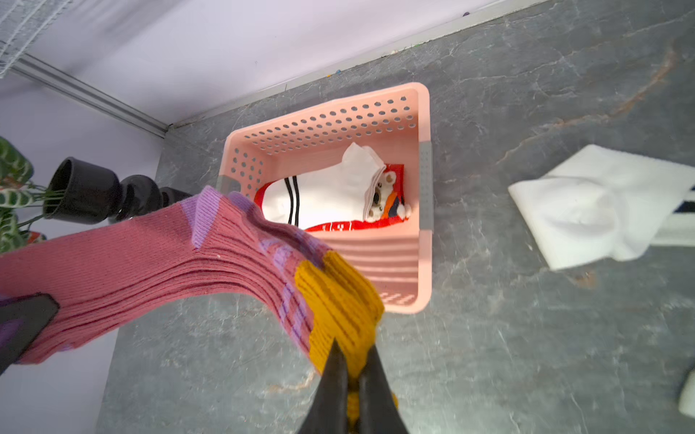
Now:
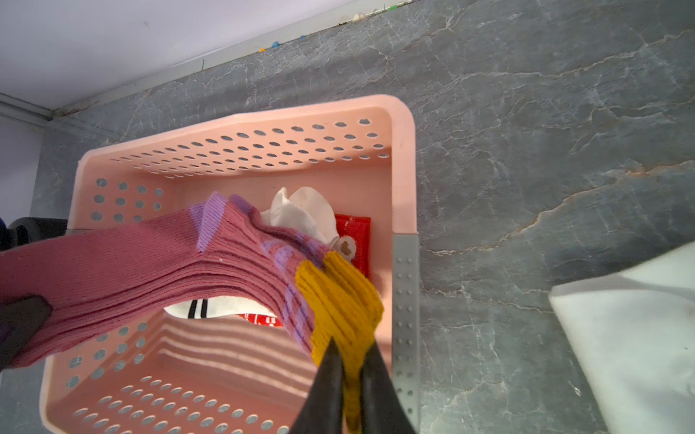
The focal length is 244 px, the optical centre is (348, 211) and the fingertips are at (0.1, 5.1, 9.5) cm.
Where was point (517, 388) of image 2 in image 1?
[495, 252]
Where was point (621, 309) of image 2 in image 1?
[545, 187]
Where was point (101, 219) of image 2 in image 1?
[234, 173]
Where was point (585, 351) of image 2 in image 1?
[528, 214]
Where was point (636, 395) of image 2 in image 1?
[553, 226]
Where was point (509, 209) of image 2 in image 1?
[488, 151]
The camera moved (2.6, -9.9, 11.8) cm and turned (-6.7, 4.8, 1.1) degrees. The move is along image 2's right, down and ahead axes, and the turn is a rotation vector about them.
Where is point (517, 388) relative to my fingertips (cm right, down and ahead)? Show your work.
In image 1: (495, 252)
Lens distortion: small
Without the rotation = (495, 252) rotated by (6.7, -4.8, -1.1) degrees = (467, 219)
Disparity in y = 219 - 388 = -169 px
Pixels from centre = 219 - 211 = 8 px
Depth = (focal length · move down - pixels from centre · move ahead) / disparity = (244 · (-9.9) - 8 · 11.8) / (-169) = (-2415.6 - 94.4) / (-169) = -2510 / (-169) = 14.9 cm
Right of the camera ≈ 10.3 cm
Down from the camera ≈ 10.2 cm
From the fingertips = (right, down, depth) - fingertips = (10.3, 10.2, 14.9) - (0.1, 5.1, 9.5) = (10.2, 5.1, 5.4) cm
Would the fingertips close on that exact spot? no
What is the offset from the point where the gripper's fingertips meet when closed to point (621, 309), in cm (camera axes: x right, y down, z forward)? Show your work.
In image 1: (545, 187)
Lens distortion: small
Without the rotation = (545, 187) rotated by (6.7, -4.8, -1.1) degrees = (516, 157)
Disparity in y = 157 - 309 = -152 px
Pixels from centre = 157 - 211 = -54 px
Depth = (focal length · move down - pixels from centre · move ahead) / disparity = (244 · (-9.9) - (-54) · 11.8) / (-152) = (-2415.6 - (-637.2)) / (-152) = -1778.4 / (-152) = 11.7 cm
Right of the camera ≈ 13.1 cm
Down from the camera ≈ 4.4 cm
From the fingertips = (right, down, depth) - fingertips = (13.1, 4.4, 11.7) - (0.1, 5.1, 9.5) = (13.0, -0.7, 2.2) cm
Would the fingertips close on that exact spot? no
